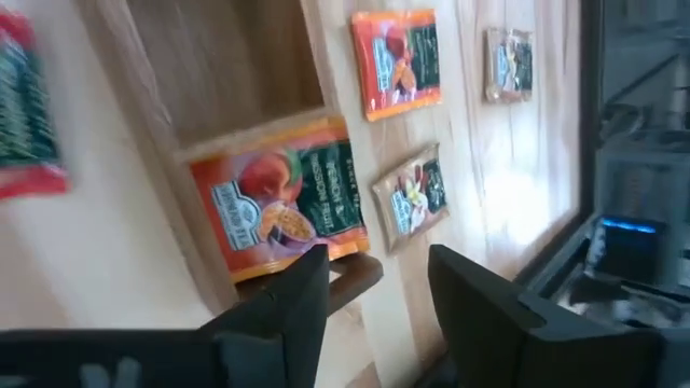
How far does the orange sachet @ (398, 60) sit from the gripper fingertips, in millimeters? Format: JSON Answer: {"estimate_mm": 169}
